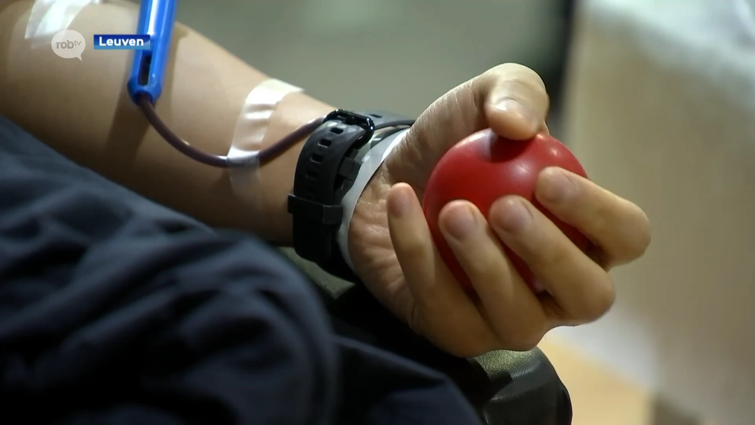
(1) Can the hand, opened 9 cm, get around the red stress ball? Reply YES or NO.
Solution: YES
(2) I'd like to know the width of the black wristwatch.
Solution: Somewhere near 2.2 cm.
